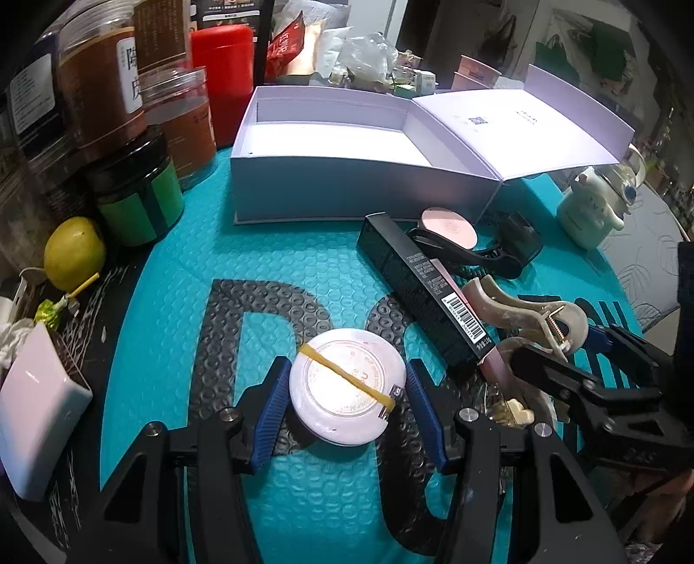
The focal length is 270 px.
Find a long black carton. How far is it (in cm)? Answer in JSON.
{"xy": [456, 333], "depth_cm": 13.8}
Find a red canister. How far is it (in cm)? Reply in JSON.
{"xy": [230, 90], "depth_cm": 20.4}
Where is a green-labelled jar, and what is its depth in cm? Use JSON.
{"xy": [138, 196], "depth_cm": 13.3}
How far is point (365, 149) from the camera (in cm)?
28.4
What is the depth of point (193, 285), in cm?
15.2
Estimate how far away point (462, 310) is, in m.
0.144
